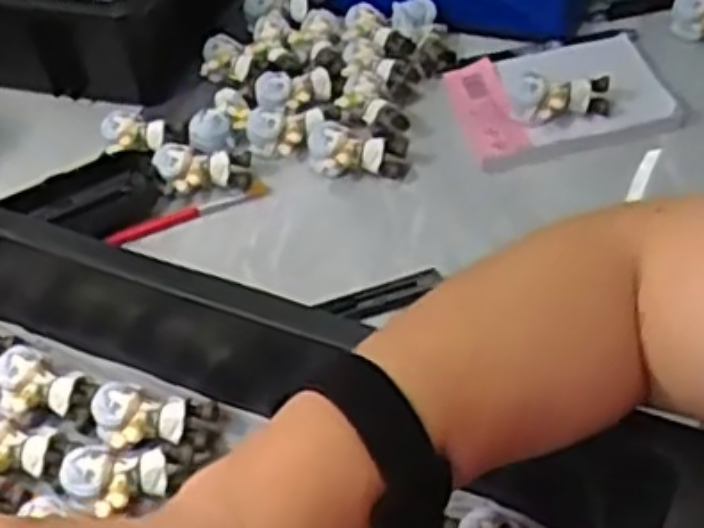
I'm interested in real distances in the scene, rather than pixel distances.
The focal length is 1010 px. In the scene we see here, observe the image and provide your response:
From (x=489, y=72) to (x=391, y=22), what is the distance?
0.079 metres

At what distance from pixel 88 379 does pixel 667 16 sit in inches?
15.99

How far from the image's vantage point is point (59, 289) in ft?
1.785

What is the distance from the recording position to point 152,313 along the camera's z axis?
1.737 feet

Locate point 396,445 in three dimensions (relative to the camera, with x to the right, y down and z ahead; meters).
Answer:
(0.015, 0.061, 0.338)

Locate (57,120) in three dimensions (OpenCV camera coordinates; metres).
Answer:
(-0.205, -0.100, 0.710)

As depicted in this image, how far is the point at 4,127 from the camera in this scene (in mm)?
696

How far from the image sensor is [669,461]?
0.380 meters

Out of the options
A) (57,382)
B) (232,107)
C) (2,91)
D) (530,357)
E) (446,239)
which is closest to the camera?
(530,357)

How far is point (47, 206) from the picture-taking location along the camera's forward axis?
63.3 cm

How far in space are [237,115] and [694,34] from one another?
0.286m

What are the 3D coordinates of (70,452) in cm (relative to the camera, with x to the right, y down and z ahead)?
(-13.4, 8.9, 48.1)

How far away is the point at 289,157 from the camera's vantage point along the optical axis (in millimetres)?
628

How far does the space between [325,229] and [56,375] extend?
172mm

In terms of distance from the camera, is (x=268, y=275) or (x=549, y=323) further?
(x=268, y=275)

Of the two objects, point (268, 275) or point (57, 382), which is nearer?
point (57, 382)

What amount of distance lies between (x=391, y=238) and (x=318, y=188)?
0.190 feet

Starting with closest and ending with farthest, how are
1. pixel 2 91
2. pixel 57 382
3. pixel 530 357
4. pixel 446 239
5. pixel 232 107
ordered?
pixel 530 357
pixel 57 382
pixel 446 239
pixel 232 107
pixel 2 91

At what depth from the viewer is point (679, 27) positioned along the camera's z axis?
2.032 ft

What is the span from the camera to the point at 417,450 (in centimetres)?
33.8

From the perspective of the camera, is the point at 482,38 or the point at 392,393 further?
the point at 482,38

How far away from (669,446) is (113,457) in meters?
0.254

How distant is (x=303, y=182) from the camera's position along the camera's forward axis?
0.613 meters
